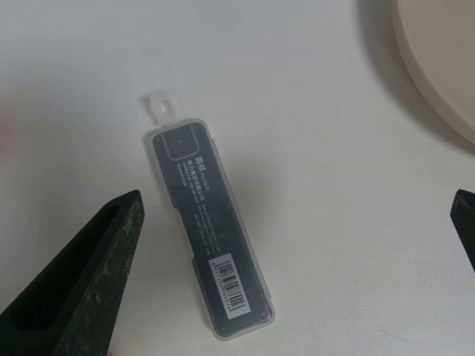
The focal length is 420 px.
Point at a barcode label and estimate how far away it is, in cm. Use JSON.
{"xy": [224, 269], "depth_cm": 24.1}
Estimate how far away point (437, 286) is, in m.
0.258
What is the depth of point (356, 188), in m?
0.269
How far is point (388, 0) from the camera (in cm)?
29.5
